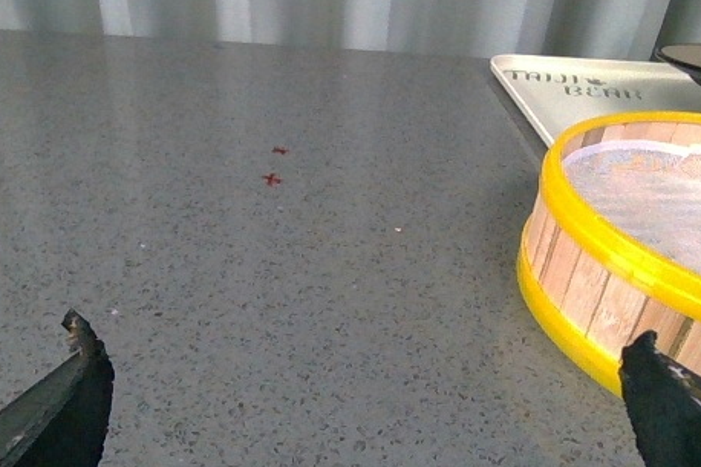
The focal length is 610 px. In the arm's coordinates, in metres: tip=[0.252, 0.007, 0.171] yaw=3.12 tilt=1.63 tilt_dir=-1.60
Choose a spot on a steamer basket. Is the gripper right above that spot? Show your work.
Steamer basket: at (594, 287)
Spot straight below the gripper: below the image
Error right in the image ≈ 0.116 m
Error up in the image ≈ 0.141 m
Image right, in the arm's axes = (cos(yaw), sin(yaw)) = (cos(3.12), sin(3.12)) = (-1.000, 0.022)
Image up, in the arm's axes = (-sin(yaw), cos(yaw)) = (-0.022, -1.000)
Move = error right × image right + error up × image up = 0.116 × (-1.000, 0.022) + 0.141 × (-0.022, -1.000) = (-0.119, -0.138) m
New position = tip + move = (0.252, 0.007) + (-0.119, -0.138) = (0.133, -0.131) m
Length of the move = √((-0.119)² + (-0.138)²) = 0.182 m
Lined up (within 0.02 m)? 0.182 ≥ 0.02, so no
